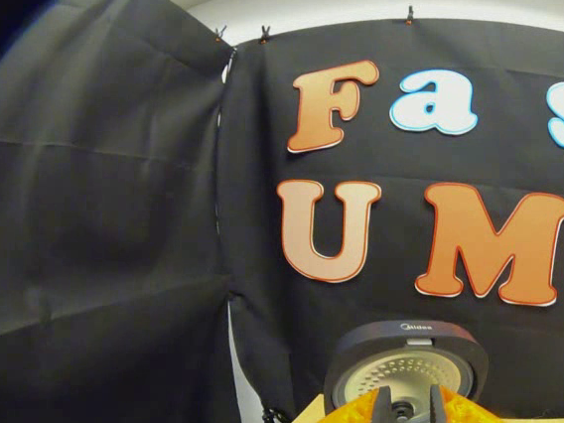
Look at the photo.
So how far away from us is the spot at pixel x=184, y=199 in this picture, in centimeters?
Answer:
97.4 centimeters
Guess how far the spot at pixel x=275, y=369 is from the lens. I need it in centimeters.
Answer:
106.0 centimeters
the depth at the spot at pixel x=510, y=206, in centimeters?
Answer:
60.0 centimeters
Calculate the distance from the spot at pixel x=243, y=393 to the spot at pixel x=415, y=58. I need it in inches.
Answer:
56.2 inches
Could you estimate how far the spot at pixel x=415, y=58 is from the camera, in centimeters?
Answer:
78.8 centimeters
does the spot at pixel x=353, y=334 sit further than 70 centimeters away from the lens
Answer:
no
